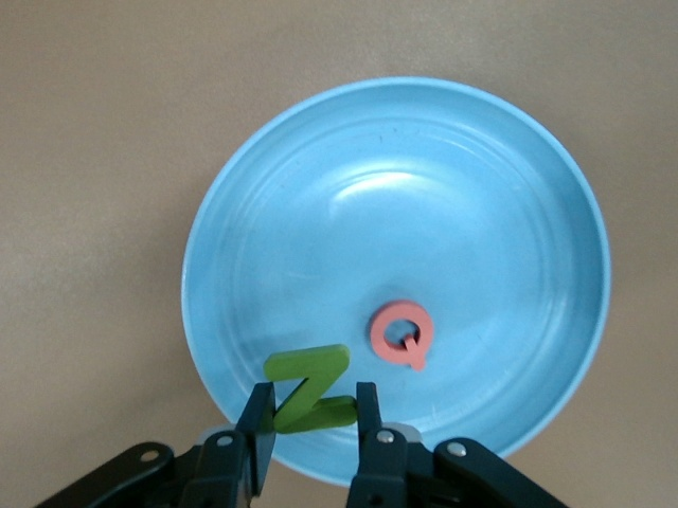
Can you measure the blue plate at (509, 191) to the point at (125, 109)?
7.3 in.
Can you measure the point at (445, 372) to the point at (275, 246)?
4.4 in.
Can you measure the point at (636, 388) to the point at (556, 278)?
3.7 in.
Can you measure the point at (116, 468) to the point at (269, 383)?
2.4 in.
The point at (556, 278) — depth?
8.0 in.
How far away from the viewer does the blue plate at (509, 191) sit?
7.7 in.
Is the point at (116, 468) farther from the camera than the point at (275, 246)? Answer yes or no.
No.
